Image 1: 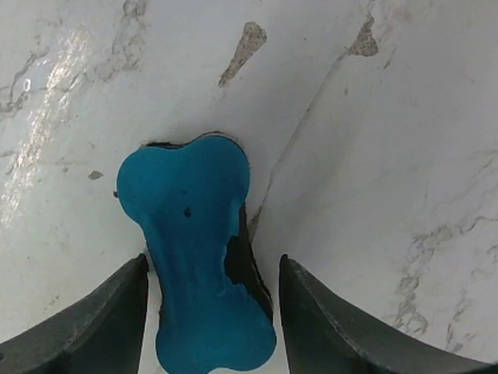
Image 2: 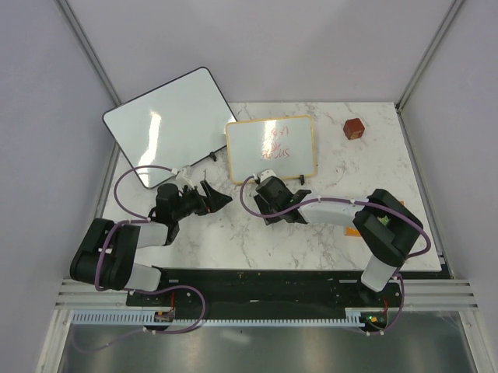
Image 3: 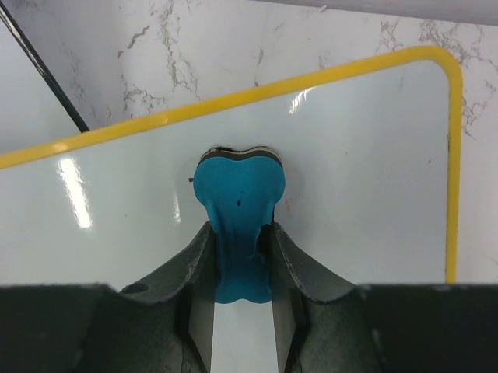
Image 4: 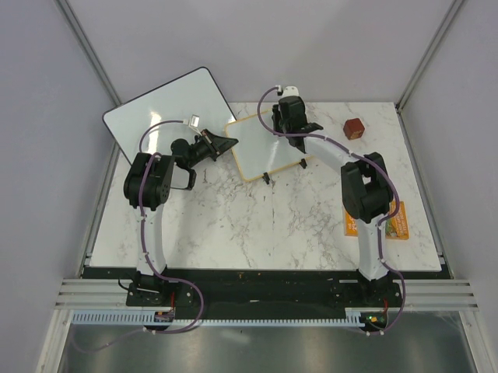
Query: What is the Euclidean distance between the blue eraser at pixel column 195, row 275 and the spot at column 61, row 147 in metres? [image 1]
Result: Looks like 0.059 m.
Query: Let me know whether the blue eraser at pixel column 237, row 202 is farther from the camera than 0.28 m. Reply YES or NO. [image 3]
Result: NO
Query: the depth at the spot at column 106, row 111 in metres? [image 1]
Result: It's about 0.141 m away.
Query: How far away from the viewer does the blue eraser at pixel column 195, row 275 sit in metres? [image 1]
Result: Roughly 0.128 m.
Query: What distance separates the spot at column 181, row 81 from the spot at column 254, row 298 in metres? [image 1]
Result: The distance is about 0.069 m.
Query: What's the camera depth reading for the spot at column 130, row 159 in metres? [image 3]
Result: Roughly 0.137 m.
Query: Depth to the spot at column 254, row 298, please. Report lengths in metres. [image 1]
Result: Estimated at 0.137 m.
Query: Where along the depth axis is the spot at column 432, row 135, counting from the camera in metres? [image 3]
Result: Somewhere near 0.146 m.
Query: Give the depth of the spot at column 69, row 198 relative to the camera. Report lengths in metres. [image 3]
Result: I'd say 0.142 m.
